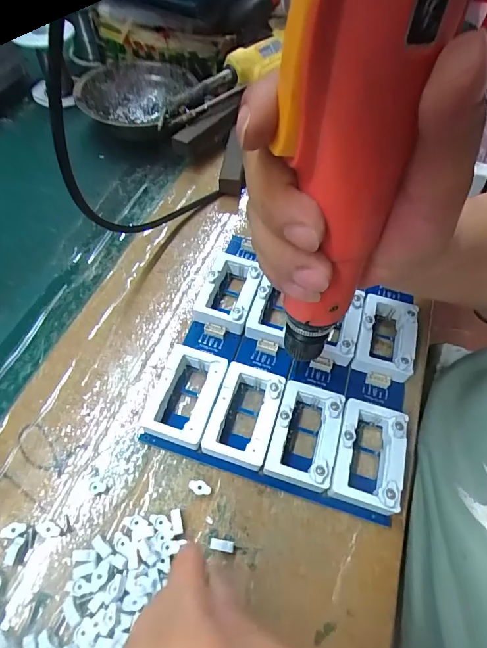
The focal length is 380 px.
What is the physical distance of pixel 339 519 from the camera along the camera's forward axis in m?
0.230

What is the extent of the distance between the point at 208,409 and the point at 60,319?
5.59 inches

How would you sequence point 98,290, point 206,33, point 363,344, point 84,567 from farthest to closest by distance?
1. point 206,33
2. point 98,290
3. point 363,344
4. point 84,567

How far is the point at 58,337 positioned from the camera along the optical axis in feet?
0.937

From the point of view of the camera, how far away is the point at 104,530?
221mm

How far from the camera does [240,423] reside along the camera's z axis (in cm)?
25.7

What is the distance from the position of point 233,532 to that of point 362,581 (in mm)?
77

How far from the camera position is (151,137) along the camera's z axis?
393mm

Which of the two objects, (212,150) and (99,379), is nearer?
(99,379)

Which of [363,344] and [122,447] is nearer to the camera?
[122,447]

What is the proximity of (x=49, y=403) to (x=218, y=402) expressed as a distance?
0.115 m

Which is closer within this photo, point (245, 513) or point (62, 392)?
point (245, 513)

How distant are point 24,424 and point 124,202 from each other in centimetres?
21.7

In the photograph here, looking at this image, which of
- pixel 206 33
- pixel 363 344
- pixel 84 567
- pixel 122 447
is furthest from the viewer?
pixel 206 33

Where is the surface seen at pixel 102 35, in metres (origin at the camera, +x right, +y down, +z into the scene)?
(-0.158, -0.324, 0.428)

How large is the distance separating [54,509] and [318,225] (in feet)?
0.712

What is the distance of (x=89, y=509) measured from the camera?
0.226 metres

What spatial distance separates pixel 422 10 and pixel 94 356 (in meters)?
0.258

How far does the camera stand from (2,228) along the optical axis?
35.8 cm

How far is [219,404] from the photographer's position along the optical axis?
0.816ft

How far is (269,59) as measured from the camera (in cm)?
39.8

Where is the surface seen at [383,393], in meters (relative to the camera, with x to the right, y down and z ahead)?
(0.099, 0.050, 0.270)

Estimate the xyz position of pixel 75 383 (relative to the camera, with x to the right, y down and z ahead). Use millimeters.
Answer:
(-117, 41, 266)
